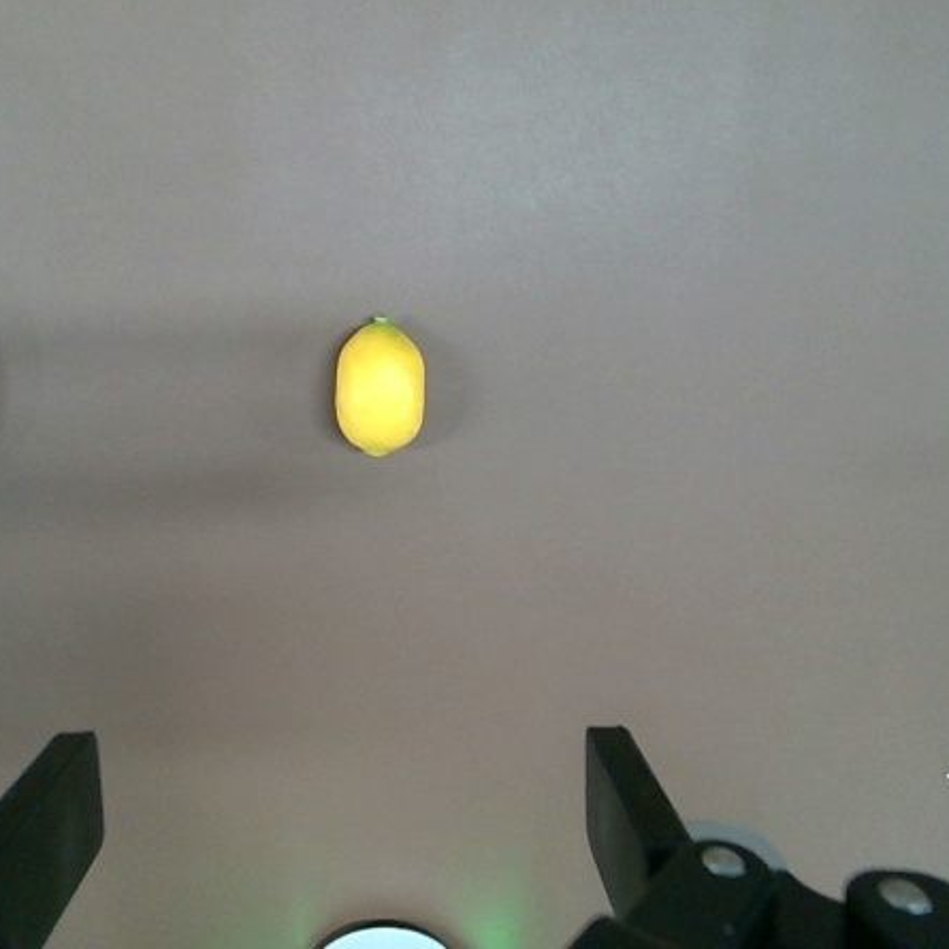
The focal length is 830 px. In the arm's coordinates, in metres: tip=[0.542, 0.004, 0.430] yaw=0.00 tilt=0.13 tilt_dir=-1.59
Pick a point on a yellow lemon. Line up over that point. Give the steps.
Yellow lemon: pixel (378, 399)
Going straight down, the gripper lands at: (377, 392)
Offset right in the image ≈ 0.000 m
Offset up in the image ≈ -0.005 m
Image right, in the arm's axes = (cos(yaw), sin(yaw)) = (cos(0.00), sin(0.00)) = (1.000, 0.000)
Image up, in the arm's axes = (-sin(yaw), cos(yaw)) = (0.000, 1.000)
Move = offset right × image right + offset up × image up = 0.000 × (1.000, 0.000) + (-0.005) × (0.000, 1.000) = (0.000, -0.005) m
New position = tip + move = (0.542, 0.004) + (0.000, -0.005) = (0.542, -0.001) m
Length of the move = √(0.000² + (-0.005)²) = 0.005 m
Already lined up (within 0.02 m)? 0.005 < 0.02, so yes
